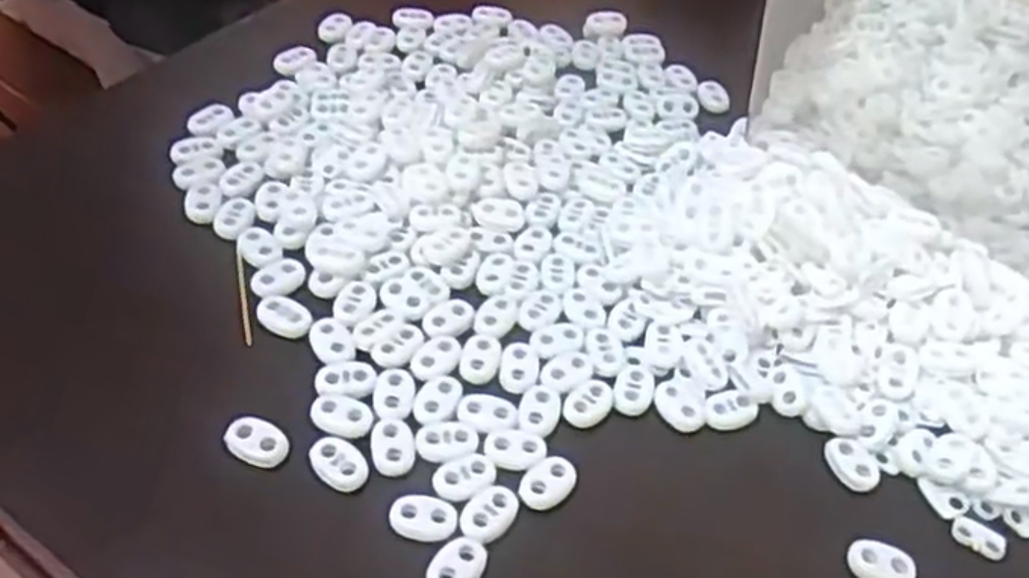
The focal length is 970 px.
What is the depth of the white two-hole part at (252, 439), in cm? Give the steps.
Edge pixels: (227, 428), (287, 456)
Real size: about 2.3 cm
Size in the image = sqrt((287 - 227)^2 + (456 - 428)^2) = 66 px
Distance from the camera = focal length * real size / size in the image = 970 * 2.3 / 66 = 33.8 cm
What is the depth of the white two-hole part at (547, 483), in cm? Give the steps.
Edge pixels: (521, 502), (574, 466)
Real size: about 2.2 cm
Size in the image = sqrt((574 - 521)^2 + (502 - 466)^2) = 64 px
Distance from the camera = focal length * real size / size in the image = 970 * 2.2 / 64 = 33.3 cm
